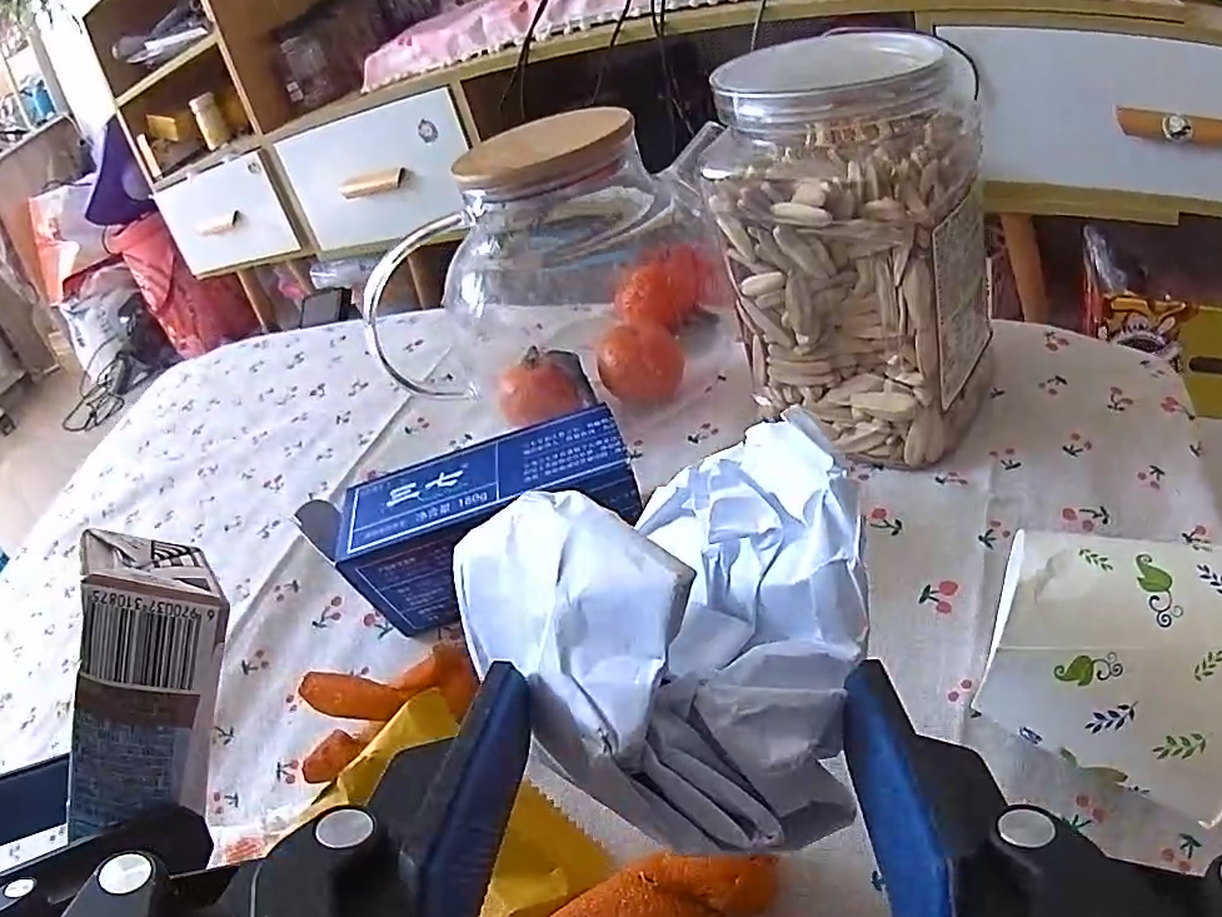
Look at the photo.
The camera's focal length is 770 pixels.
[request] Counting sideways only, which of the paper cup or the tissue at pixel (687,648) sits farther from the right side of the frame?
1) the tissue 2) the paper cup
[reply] 1) the tissue
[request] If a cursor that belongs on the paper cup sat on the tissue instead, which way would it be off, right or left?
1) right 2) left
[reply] 2) left
